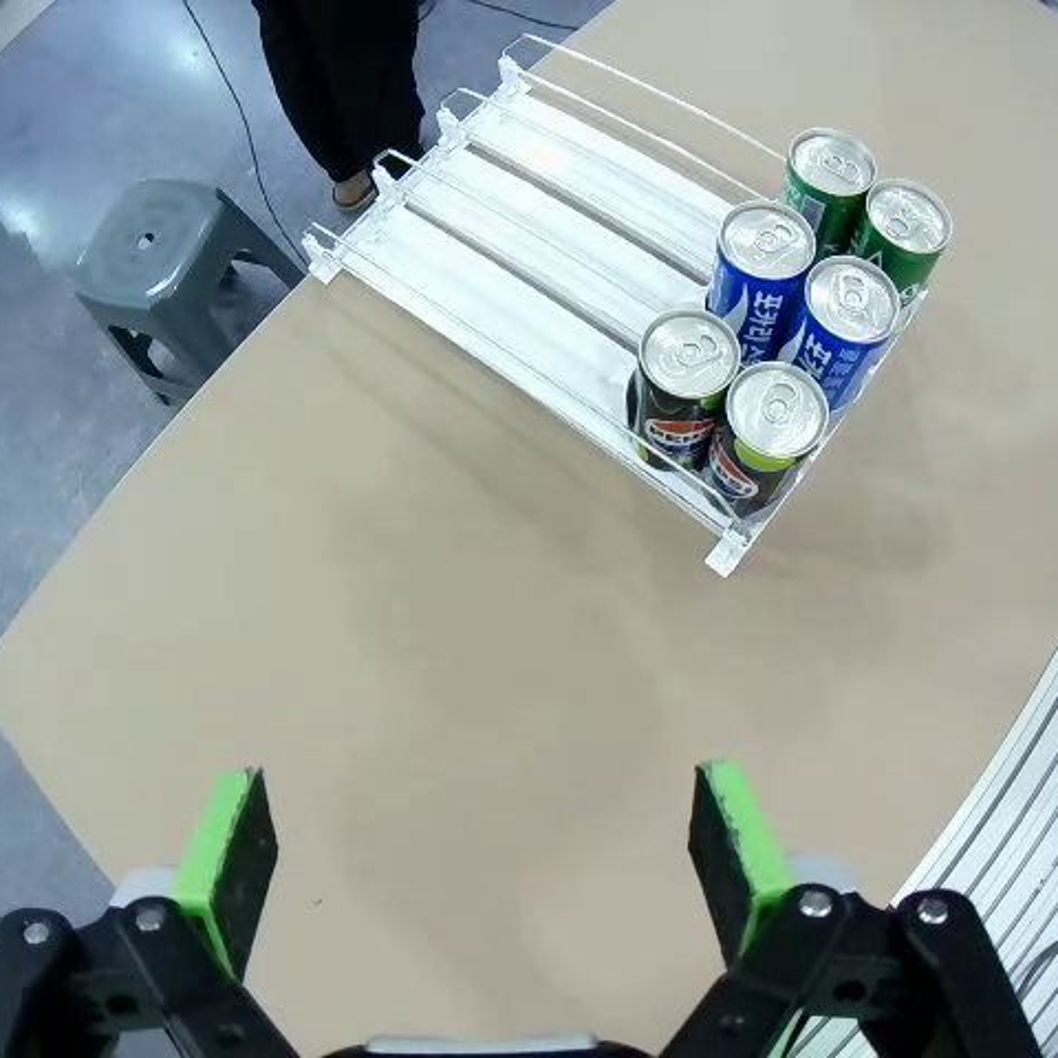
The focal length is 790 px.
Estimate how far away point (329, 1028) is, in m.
0.441
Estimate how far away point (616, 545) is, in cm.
49.5
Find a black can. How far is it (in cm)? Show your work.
Pixel: (688, 358)
Opposite edges: (634, 372), (719, 405)
Size in pixels = √((719 − 634)² + (405 − 372)²) = 91 px
True size ≈ 4.6 cm
Depth = focal length × true size / size in pixels = 790 × 4.6 / 91 = 39.9 cm
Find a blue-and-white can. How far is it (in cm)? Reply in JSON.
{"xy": [768, 247], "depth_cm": 37.7}
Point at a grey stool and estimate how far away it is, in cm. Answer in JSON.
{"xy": [155, 263], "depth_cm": 119.6}
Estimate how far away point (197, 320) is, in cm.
125.8
